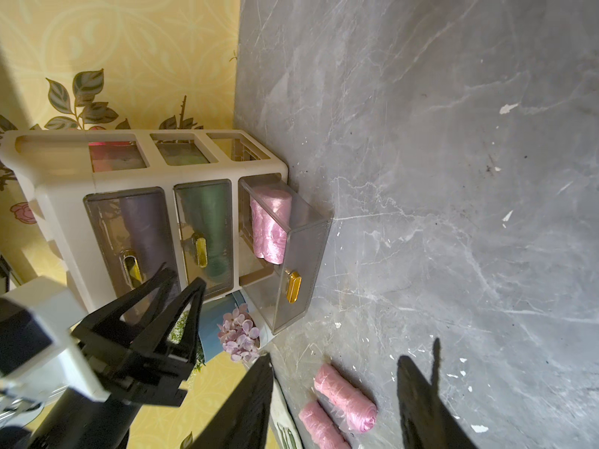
Q1. How far away does point (x=127, y=275) sit from the point where this was shot?
A1. In this image, the depth of point (x=127, y=275) is roughly 324 mm.

Q2. What distance is point (x=544, y=400) from the camera at?
A2. The camera sees point (x=544, y=400) at a depth of 165 mm.

Q3. Check whether the distance from the camera to point (x=575, y=227) is below 70 mm.
A3. No.

Q4. Distance from point (x=246, y=433) to point (x=444, y=268)?
A4. In the real scene, point (x=444, y=268) and point (x=246, y=433) are separated by 198 mm, point to point.

Q5. What depth would a depth sensor at the camera report for point (x=444, y=268)?
A5. The camera is separated from point (x=444, y=268) by 211 mm.

Q6. camera distance: point (x=581, y=376) less than point (x=429, y=426)?
A6. No.

